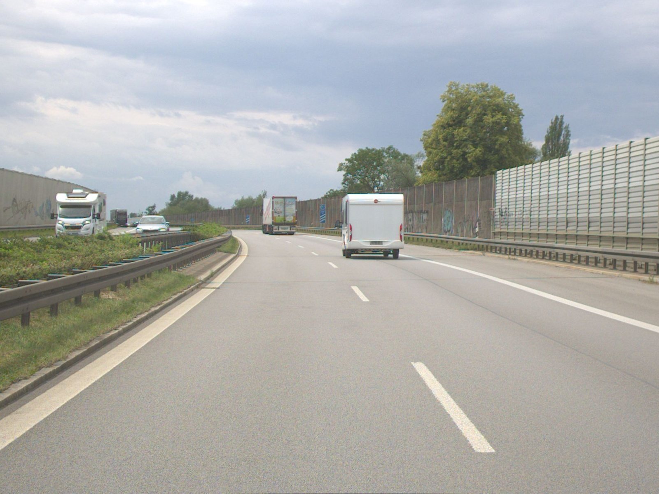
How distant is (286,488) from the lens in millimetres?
8331

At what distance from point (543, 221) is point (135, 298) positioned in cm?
4379

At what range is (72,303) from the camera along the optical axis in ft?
66.3

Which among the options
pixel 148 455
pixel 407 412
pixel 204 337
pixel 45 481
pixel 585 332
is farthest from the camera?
pixel 585 332

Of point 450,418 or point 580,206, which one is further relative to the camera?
point 580,206

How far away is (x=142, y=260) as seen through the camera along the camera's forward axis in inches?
1066

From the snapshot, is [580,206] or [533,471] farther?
[580,206]

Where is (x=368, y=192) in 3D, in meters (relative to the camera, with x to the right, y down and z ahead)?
(1.52, -2.17, 56.01)

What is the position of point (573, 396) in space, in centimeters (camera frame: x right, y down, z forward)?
(221, 134, 1277)

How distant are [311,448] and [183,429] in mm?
1289

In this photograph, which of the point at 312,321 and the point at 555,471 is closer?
the point at 555,471

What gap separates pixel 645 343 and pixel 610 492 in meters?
10.7

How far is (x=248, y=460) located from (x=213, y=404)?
113 inches

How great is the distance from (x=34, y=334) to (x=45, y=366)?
223 centimetres

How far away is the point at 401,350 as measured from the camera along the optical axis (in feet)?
56.7

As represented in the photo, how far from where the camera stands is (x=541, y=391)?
1314 centimetres

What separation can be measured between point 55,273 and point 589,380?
818 centimetres

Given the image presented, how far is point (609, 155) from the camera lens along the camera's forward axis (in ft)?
171

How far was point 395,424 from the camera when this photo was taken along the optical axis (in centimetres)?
1091

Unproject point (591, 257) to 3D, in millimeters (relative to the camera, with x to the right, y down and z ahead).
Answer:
(9278, 359, 49888)

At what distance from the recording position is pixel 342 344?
1798cm

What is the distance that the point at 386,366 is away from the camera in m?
15.3

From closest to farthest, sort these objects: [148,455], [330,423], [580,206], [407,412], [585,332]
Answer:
[148,455] → [330,423] → [407,412] → [585,332] → [580,206]
